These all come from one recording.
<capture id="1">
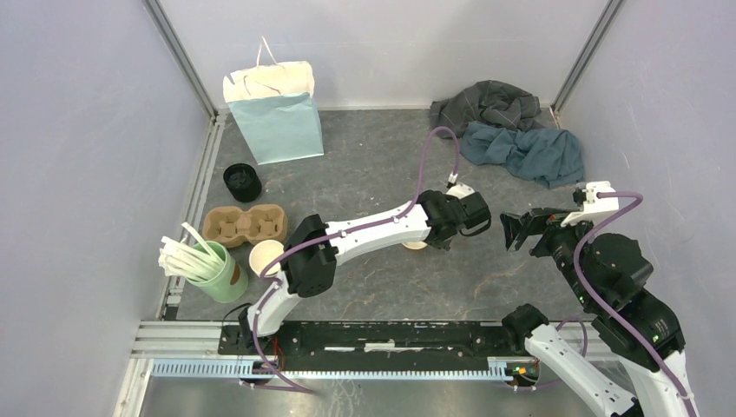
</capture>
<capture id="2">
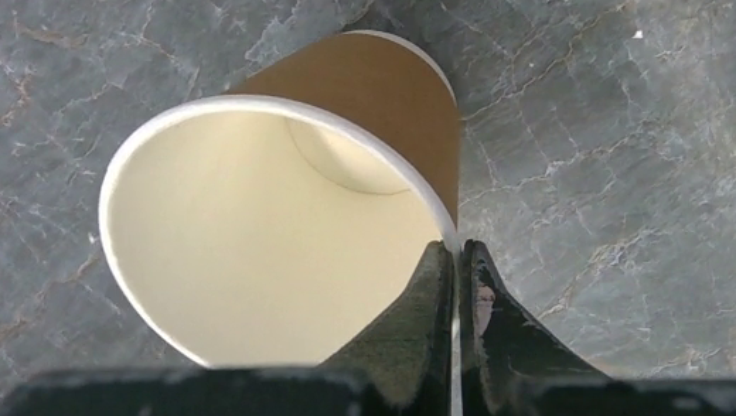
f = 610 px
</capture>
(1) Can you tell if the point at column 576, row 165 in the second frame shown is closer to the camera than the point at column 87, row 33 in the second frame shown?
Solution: yes
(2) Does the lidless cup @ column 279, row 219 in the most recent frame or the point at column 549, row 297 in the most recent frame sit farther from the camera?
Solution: The point at column 549, row 297 in the most recent frame is further.
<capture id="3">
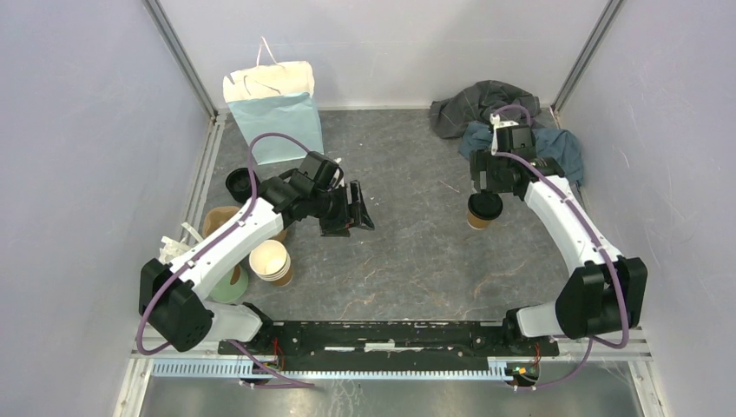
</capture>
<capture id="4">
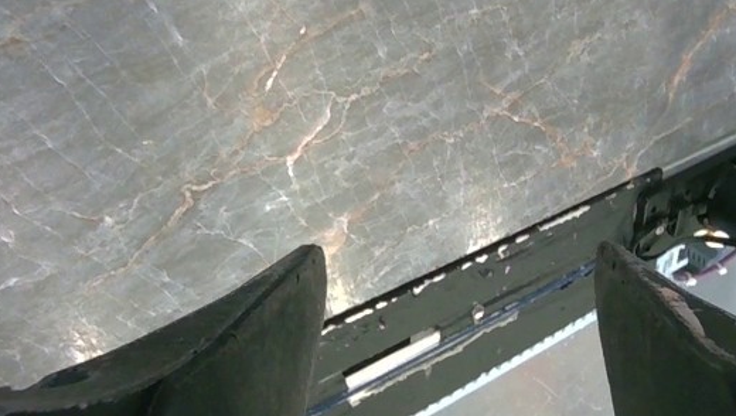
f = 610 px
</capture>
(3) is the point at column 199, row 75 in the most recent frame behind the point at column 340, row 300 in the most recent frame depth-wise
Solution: no
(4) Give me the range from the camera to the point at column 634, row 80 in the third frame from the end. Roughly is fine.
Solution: That's 195 millimetres.
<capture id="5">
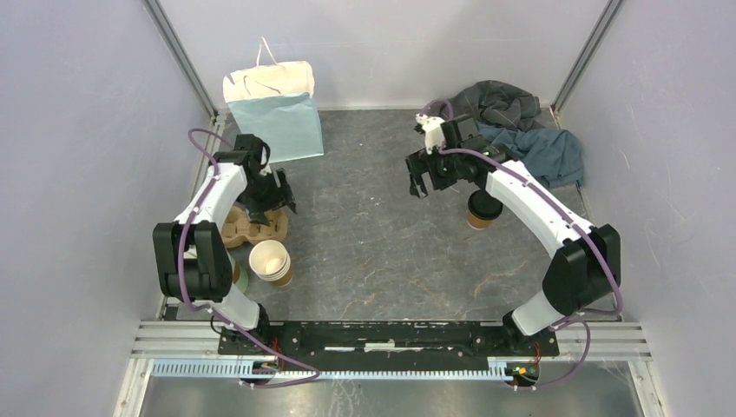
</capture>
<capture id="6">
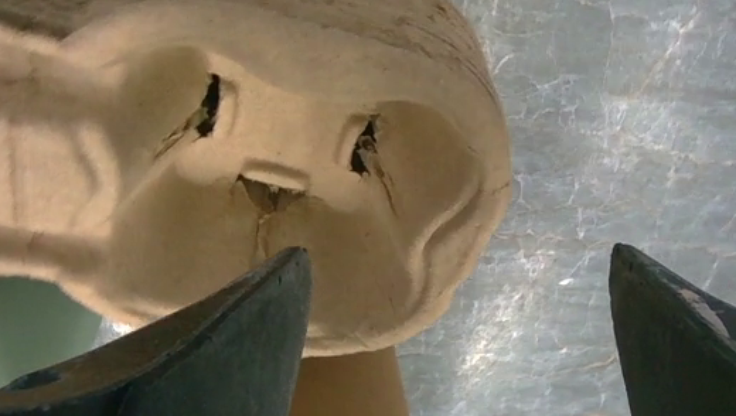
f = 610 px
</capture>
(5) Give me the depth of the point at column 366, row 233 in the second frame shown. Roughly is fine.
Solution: Roughly 206 millimetres.
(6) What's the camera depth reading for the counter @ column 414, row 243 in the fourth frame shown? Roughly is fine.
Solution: 370 millimetres or so.
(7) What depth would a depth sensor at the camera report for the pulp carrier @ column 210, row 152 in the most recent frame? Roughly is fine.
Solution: That's 180 millimetres.
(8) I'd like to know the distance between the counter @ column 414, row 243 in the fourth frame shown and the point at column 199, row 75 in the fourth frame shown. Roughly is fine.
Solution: Around 162 millimetres, point to point.
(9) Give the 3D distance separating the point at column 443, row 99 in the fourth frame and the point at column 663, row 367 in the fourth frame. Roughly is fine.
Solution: Straight line: 249 millimetres.
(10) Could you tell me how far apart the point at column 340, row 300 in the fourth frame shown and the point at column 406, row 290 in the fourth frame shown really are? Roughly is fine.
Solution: Approximately 46 millimetres.
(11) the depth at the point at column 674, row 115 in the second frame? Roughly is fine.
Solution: Roughly 195 millimetres from the viewpoint.
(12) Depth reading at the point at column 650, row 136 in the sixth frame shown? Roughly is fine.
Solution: Somewhere near 237 millimetres.
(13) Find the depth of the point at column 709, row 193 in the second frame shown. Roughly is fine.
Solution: Depth: 202 millimetres.
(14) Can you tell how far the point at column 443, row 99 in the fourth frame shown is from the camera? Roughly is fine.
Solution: Its depth is about 327 millimetres.
